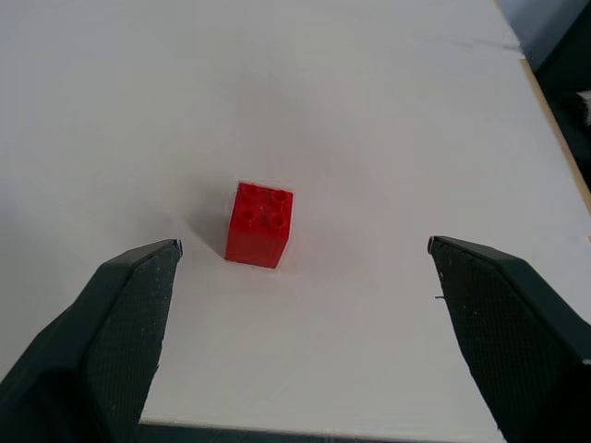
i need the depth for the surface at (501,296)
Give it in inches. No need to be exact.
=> 3
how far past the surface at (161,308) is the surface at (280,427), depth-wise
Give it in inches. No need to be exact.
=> 3
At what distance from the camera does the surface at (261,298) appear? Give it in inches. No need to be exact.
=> 8
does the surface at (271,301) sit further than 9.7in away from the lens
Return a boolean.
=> False
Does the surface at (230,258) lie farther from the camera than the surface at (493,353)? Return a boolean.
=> True
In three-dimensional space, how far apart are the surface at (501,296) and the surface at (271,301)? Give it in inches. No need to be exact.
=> 5
